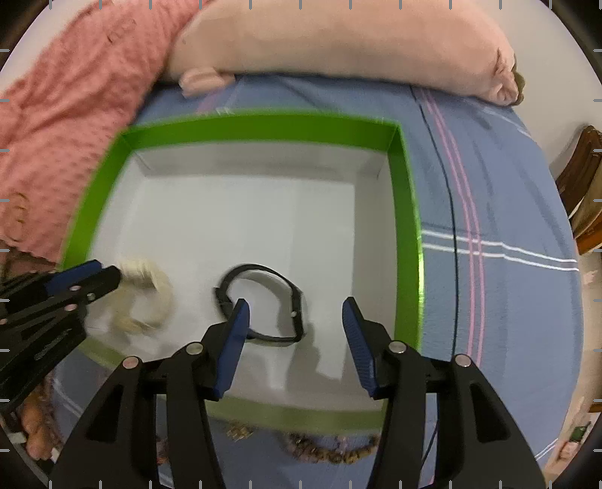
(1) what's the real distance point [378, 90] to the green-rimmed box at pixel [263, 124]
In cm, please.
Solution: That's roughly 23.6 centimetres.
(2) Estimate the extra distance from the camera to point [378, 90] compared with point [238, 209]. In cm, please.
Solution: By about 7.1 centimetres.
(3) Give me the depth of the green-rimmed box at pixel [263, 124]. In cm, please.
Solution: I'd say 17.3 centimetres.
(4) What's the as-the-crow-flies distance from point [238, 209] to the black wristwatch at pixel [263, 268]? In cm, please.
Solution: I get 6.7 centimetres.
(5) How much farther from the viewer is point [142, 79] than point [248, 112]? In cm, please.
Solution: About 7.3 centimetres.
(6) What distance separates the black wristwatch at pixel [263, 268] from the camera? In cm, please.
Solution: About 18.1 centimetres from the camera.
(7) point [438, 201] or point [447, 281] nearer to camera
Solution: Point [447, 281] sits closer.
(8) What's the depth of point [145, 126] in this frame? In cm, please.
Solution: Close to 17.1 centimetres.
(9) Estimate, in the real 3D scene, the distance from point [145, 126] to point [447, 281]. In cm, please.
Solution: roughly 32.6 centimetres
